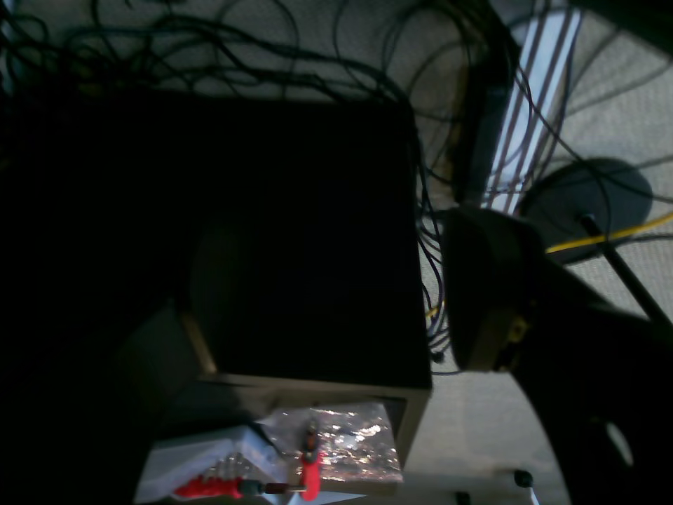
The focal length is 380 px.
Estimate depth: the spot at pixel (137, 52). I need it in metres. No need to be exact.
0.63 m.

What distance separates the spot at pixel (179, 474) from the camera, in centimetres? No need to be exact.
29 cm.

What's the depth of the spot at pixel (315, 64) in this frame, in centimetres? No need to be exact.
60 cm.

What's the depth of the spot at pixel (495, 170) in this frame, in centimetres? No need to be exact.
62 cm.

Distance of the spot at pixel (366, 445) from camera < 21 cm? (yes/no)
No.

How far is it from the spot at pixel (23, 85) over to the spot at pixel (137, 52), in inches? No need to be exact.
7 in.

